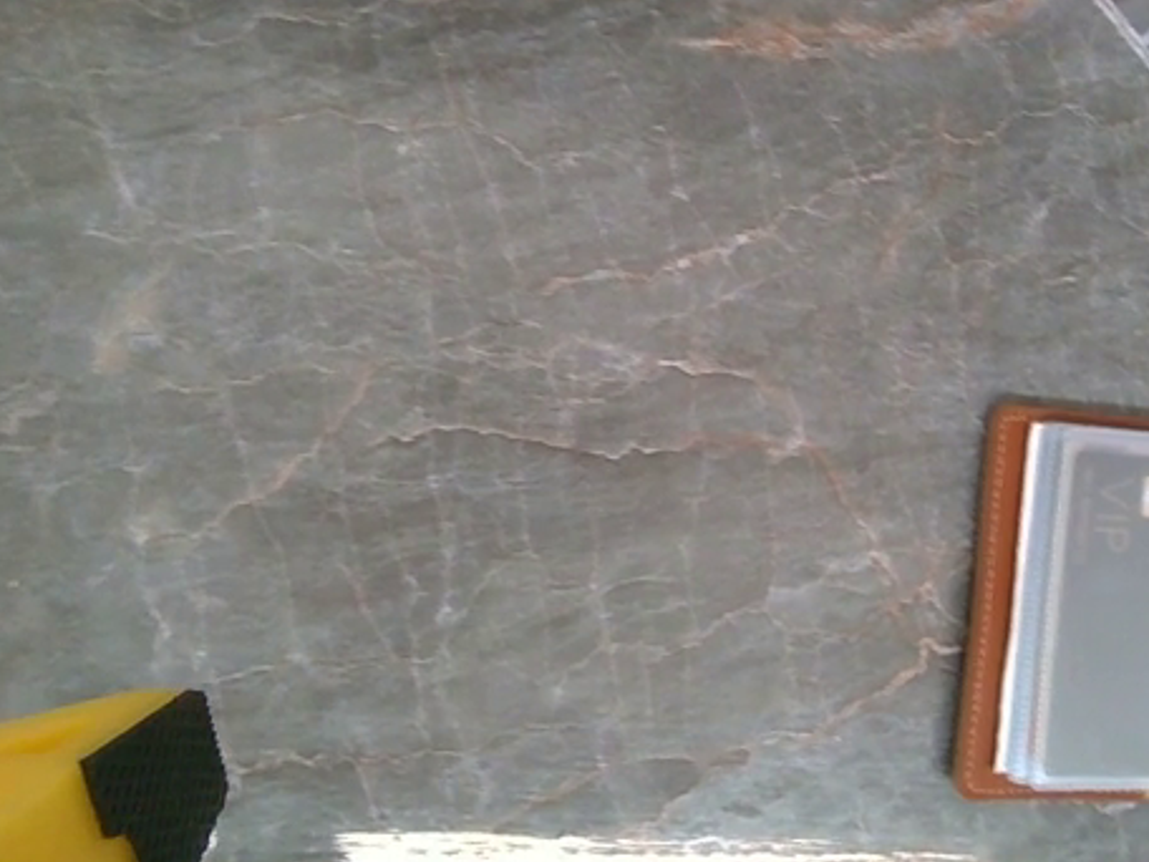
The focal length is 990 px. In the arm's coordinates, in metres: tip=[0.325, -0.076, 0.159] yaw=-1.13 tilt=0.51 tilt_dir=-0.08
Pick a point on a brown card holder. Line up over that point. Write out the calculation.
Brown card holder: at (1011, 422)
Where the gripper would land: (542, 510)
Error right in the image ≈ 0.122 m
Error up in the image ≈ 0.018 m
Image right, in the arm's axes = (cos(yaw), sin(yaw)) = (cos(-1.13), sin(-1.13)) = (0.427, -0.904)
Image up, in the arm's axes = (-sin(yaw), cos(yaw)) = (0.904, 0.427)
Move = error right · image right + error up · image up = 0.122 · (0.427, -0.904) + 0.018 · (0.904, 0.427) = (0.068, -0.103) m
Target = tip + move = (0.325, -0.076) + (0.068, -0.103) = (0.393, -0.179) m
Length of the move = √(0.068² + (-0.103)²) = 0.123 m
Lined up before the move (within 0.02 m)? 0.123 ≥ 0.02, so no
